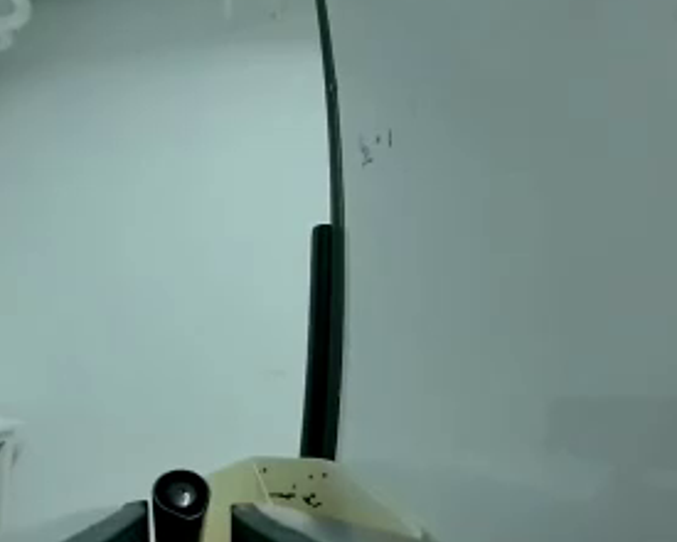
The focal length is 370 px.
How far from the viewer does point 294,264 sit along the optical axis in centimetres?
164.7

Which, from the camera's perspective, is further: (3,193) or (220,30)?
(220,30)

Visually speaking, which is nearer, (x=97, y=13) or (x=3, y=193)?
(x=3, y=193)

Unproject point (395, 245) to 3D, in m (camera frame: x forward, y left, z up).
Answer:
(0.198, -0.028, 0.013)

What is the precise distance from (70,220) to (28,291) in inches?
15.83

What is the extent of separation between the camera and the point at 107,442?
125.7 centimetres

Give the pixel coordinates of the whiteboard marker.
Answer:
(178, 521)

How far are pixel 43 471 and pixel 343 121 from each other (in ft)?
5.962

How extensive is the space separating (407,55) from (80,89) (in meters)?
2.151

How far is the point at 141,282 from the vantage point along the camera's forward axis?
1.449 metres

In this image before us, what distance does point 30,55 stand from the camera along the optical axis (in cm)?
158.2

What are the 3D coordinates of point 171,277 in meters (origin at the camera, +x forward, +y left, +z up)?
(1.491, 0.703, -0.017)

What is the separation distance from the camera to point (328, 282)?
27.4cm

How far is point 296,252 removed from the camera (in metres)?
1.663

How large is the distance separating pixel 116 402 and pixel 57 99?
1.666 meters

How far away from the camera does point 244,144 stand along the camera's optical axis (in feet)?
5.704

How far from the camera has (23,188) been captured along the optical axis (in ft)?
4.538

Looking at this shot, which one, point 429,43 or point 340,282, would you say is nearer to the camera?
point 429,43
